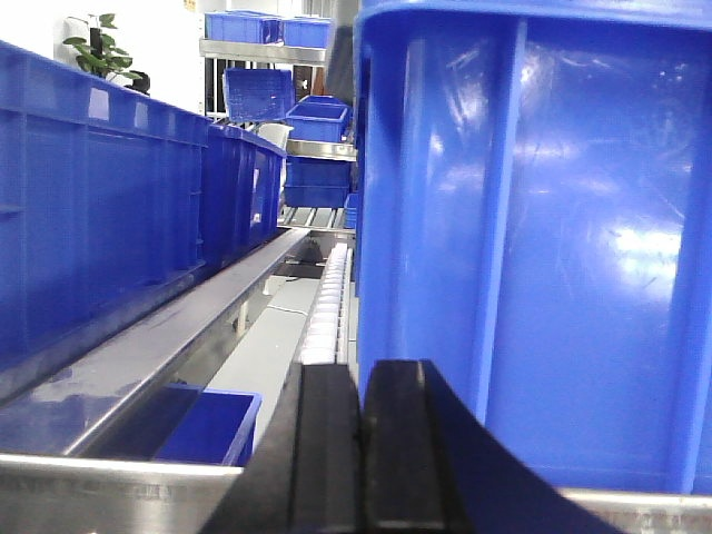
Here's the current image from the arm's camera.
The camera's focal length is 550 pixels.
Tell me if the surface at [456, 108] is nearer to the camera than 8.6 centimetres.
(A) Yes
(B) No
(B) No
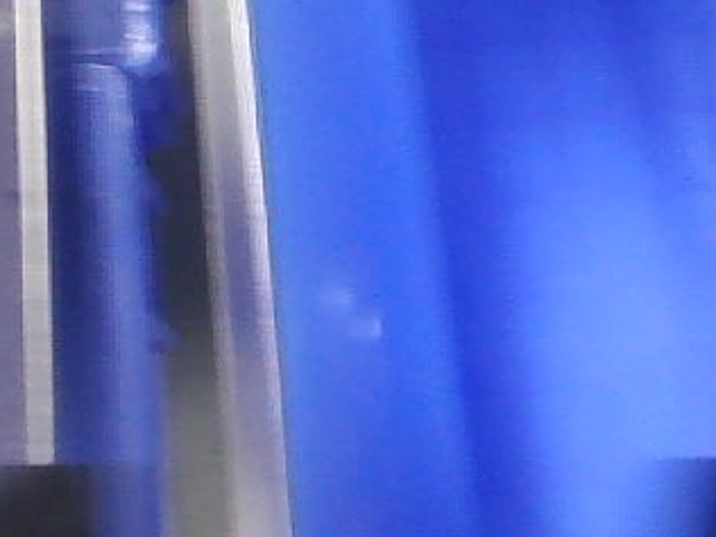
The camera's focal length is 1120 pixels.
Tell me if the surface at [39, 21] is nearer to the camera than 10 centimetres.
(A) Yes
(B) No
(B) No
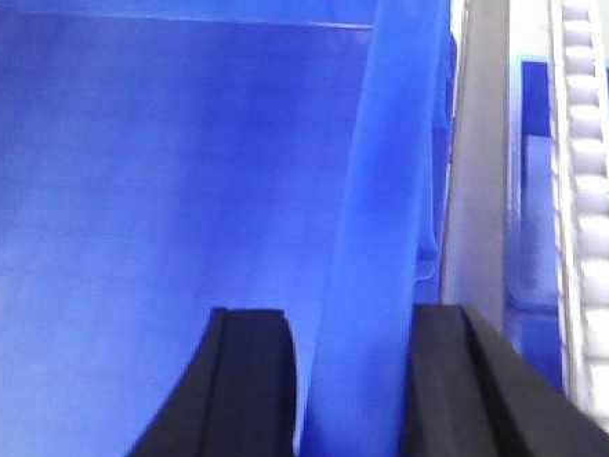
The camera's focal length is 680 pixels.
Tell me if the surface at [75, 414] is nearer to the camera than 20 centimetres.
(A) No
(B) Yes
(A) No
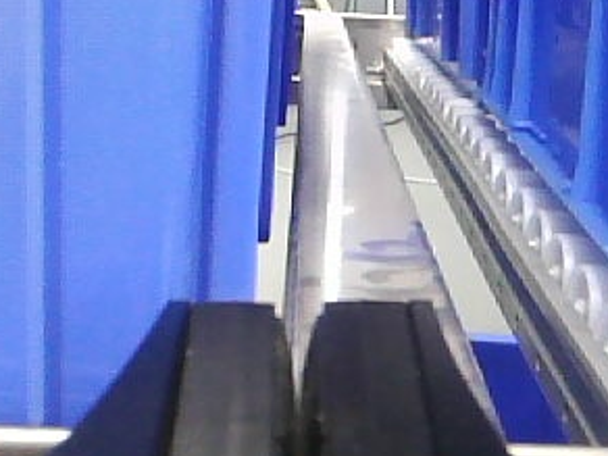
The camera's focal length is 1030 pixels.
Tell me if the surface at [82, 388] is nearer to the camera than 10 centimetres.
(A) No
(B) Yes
(A) No
